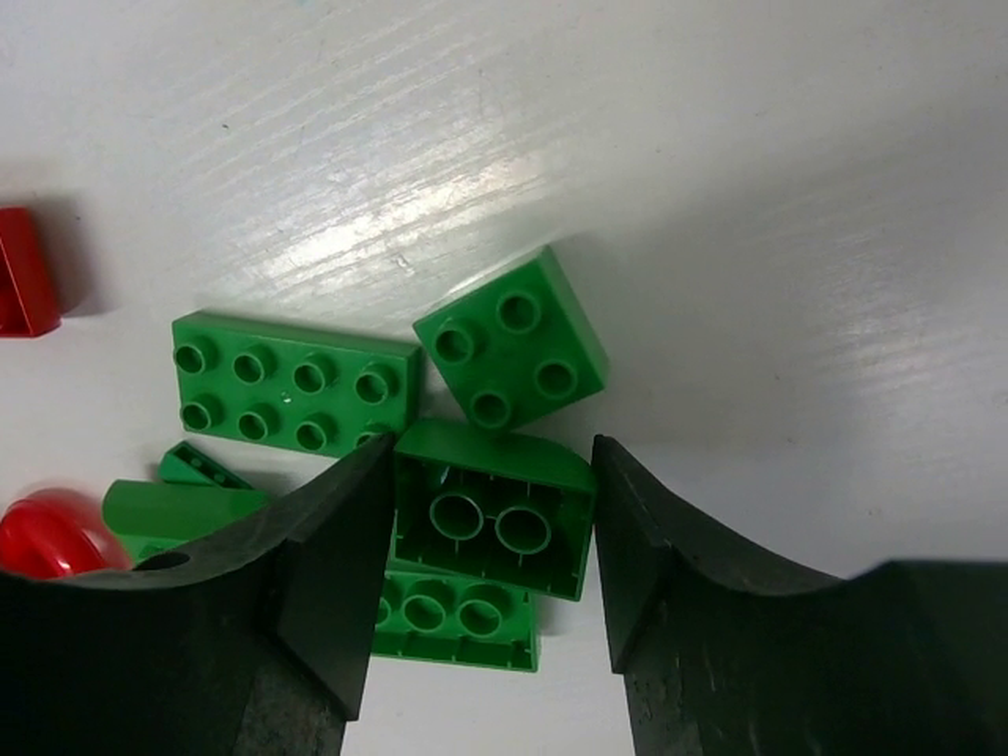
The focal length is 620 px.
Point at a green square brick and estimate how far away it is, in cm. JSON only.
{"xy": [515, 347], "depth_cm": 13.0}
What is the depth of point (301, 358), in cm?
15.1
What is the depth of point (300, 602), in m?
0.086
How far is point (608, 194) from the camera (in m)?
0.135
